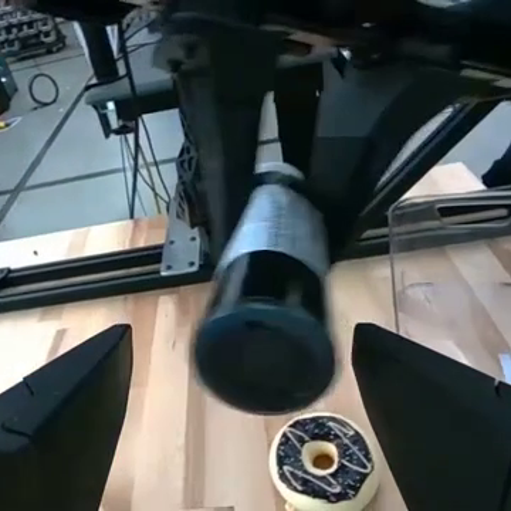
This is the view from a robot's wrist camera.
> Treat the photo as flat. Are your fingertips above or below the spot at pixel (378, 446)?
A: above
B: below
A
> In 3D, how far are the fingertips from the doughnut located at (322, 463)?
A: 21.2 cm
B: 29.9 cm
B
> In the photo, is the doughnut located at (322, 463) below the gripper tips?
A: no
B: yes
B
